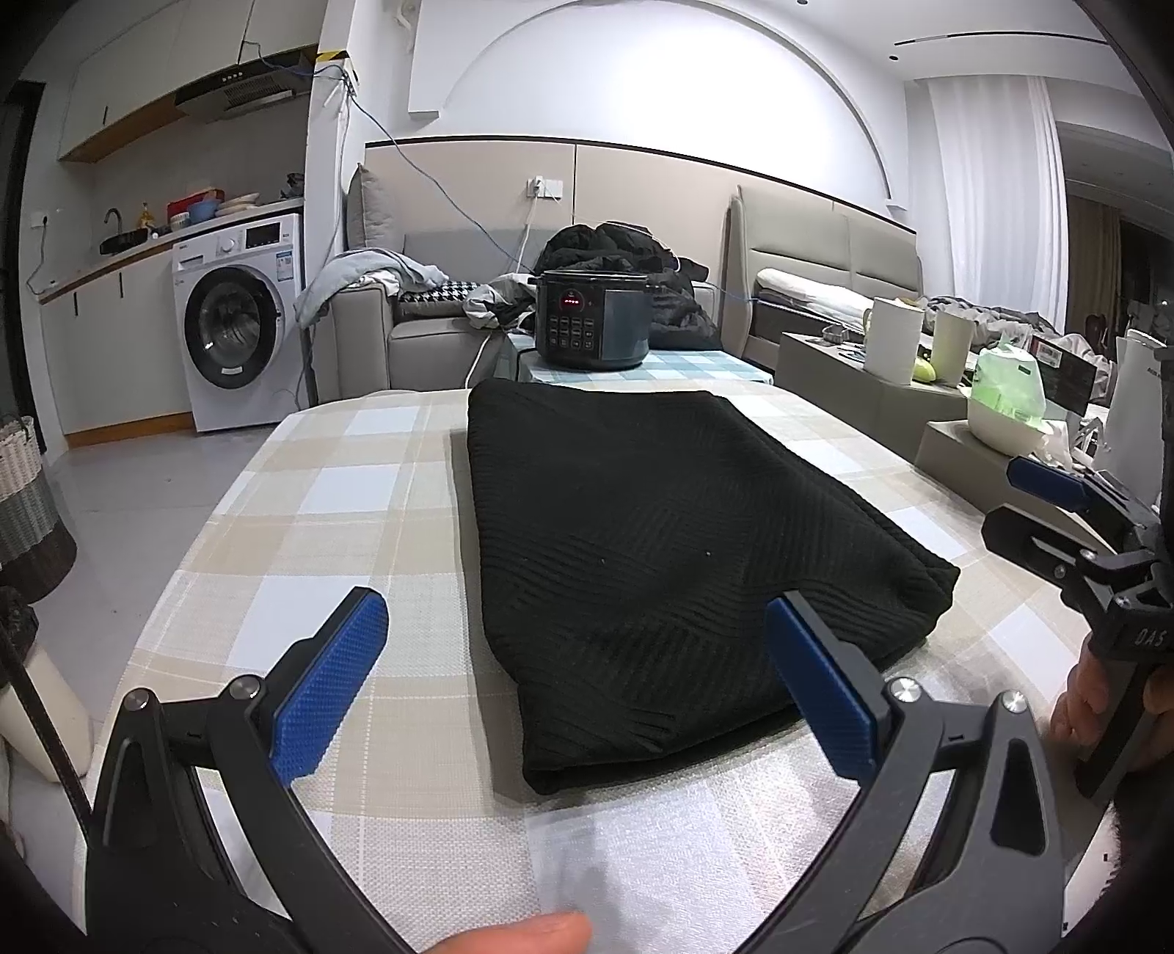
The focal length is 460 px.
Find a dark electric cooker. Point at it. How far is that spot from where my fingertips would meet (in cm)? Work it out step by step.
Where the fingertips would meet: at (574, 585), depth ~ 13.1 cm
Dark electric cooker: at (591, 327), depth ~ 101.2 cm
Forward = object depth - fingertip depth = 101.2 - 13.1 = 88.1 cm
Right of the fingertips ~ 3.7 cm
Down from the fingertips ~ -35.6 cm
Straight-line distance = sqrt(forward**2 + right**2 + down**2) = sqrt(88.1**2 + 3.7**2 + (-35.6)**2) = 95.1 cm
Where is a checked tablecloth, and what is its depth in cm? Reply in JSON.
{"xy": [331, 529], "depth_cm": 33.0}
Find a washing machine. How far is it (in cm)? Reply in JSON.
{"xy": [235, 323], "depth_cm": 146.2}
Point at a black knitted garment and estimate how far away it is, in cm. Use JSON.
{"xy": [661, 529], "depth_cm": 31.6}
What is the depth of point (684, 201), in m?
2.333
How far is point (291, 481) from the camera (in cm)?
39.2
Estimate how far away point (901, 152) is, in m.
2.513
